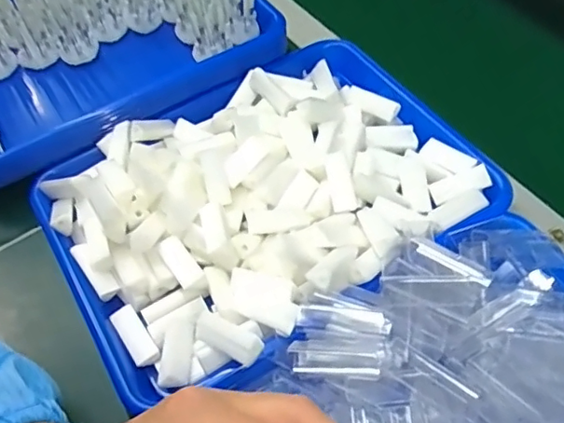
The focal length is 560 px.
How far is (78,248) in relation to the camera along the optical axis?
41.7 centimetres

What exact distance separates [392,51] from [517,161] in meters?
0.32

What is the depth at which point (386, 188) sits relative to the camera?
0.46 m

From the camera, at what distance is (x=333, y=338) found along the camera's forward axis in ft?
1.17

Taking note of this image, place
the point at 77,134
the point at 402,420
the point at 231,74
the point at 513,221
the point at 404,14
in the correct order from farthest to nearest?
1. the point at 404,14
2. the point at 231,74
3. the point at 77,134
4. the point at 513,221
5. the point at 402,420

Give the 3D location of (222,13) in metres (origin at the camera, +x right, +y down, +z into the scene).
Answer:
(-0.056, -0.186, 0.526)

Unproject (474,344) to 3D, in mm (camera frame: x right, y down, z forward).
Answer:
(115, 79, 341)

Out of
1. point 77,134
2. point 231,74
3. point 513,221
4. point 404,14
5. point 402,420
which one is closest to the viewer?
point 402,420

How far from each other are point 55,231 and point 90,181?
0.159 feet

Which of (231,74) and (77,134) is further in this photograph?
(231,74)

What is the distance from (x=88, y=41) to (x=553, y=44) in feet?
2.68

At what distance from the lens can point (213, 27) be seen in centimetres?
52.4

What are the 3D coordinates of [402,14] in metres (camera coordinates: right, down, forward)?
(0.207, -0.341, 0.981)

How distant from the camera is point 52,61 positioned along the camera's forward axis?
0.54 m

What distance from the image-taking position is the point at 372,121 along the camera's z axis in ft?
1.64

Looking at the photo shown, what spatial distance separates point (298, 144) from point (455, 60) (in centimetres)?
65.0

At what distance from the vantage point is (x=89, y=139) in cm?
48.0

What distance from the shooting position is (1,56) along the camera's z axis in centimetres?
52.7

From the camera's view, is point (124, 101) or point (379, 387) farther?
point (124, 101)

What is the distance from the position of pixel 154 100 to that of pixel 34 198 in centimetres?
13.4

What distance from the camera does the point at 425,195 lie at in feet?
1.48

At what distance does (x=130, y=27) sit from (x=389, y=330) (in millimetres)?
401
